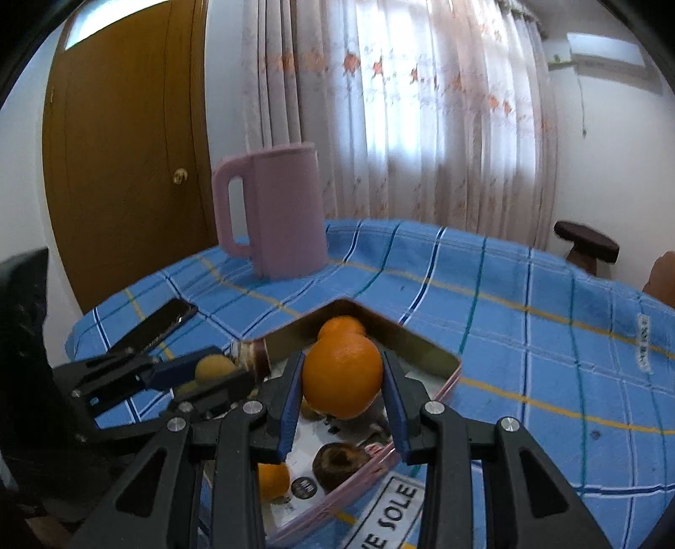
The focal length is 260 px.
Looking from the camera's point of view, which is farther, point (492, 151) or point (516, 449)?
point (492, 151)

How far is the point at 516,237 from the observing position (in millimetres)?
1638

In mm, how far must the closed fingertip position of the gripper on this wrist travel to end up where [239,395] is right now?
63

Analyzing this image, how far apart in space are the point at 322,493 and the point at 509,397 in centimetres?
18.1

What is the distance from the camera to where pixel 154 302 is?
348 mm

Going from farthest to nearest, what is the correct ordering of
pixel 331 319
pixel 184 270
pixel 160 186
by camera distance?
pixel 160 186 > pixel 184 270 > pixel 331 319

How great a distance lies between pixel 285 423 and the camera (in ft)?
0.240

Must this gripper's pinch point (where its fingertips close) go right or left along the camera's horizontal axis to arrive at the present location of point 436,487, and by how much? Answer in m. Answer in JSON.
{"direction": "right", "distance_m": 0.021}

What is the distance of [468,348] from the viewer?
25.1 centimetres

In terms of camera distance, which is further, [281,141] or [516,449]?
[281,141]

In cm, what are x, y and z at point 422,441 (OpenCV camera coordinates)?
(2.4, 4.4, 6.4)

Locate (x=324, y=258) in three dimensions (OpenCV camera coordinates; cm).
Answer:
(-2.8, -5.7, 44.8)

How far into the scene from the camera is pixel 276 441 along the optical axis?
66mm

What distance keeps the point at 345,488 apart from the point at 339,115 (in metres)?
1.126

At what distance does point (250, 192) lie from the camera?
362 mm

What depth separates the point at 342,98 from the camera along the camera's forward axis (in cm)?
85.2

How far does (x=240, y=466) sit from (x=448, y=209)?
1439mm

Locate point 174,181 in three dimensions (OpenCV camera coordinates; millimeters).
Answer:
(-658, -433, 804)

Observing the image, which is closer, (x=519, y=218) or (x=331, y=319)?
(x=331, y=319)

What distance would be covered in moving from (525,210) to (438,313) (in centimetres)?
189.4

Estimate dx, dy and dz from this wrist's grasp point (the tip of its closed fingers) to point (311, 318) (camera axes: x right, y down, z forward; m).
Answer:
(-0.029, -0.009, 0.129)

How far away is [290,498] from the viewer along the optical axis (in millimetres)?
134

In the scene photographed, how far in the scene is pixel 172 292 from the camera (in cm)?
37.3

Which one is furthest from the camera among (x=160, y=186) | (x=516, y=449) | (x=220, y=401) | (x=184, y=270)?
(x=160, y=186)

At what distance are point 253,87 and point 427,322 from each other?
0.941 metres

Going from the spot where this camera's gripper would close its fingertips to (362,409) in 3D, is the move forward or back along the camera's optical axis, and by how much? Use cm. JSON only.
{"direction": "back", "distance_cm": 2.9}

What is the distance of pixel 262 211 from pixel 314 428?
0.313 m
